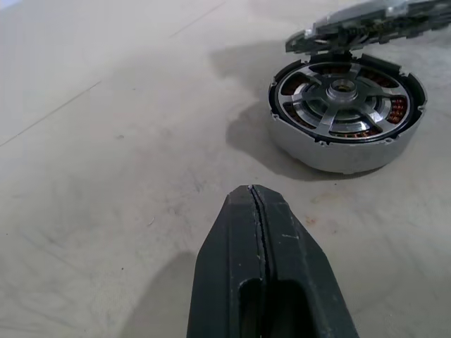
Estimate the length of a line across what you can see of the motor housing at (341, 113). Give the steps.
Real span ≈ 8.6 cm
Endpoints: (270, 113), (423, 113)
Span in pixels = 423 − 270 = 153 px
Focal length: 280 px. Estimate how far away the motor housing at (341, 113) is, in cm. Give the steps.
Distance from the camera = focal length × real span ÷ span in pixels = 280 × 8.6 ÷ 153 = 15.7 cm
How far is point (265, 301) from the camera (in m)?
0.061
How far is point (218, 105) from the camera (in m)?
0.230
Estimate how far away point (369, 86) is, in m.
0.175
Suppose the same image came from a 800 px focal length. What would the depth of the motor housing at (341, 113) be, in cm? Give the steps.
Distance from the camera = focal length × real span ÷ span in pixels = 800 × 8.6 ÷ 153 = 45.0 cm
